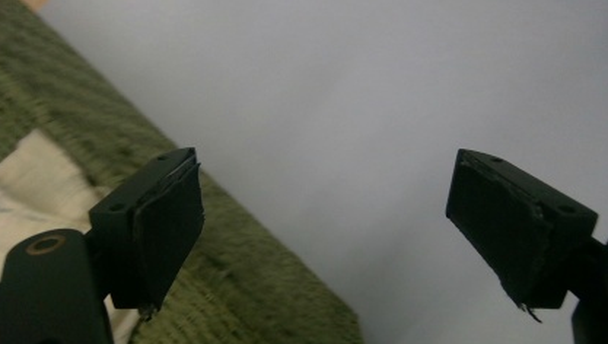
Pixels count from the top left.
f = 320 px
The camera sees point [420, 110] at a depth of 23.3 cm.
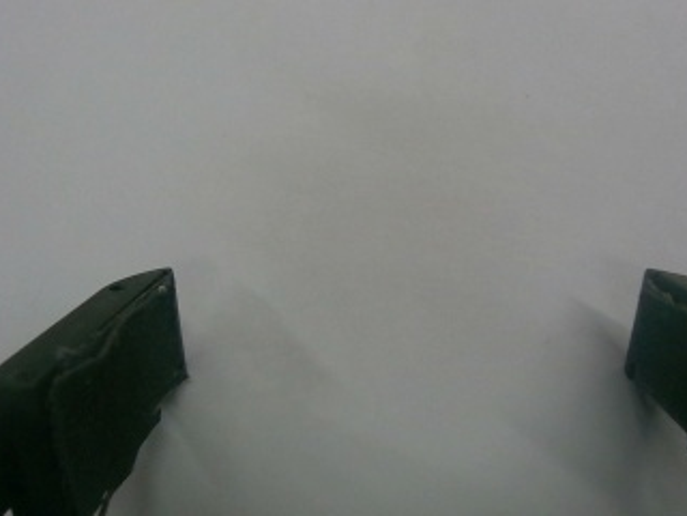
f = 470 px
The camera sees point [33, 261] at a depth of 12.3 cm.
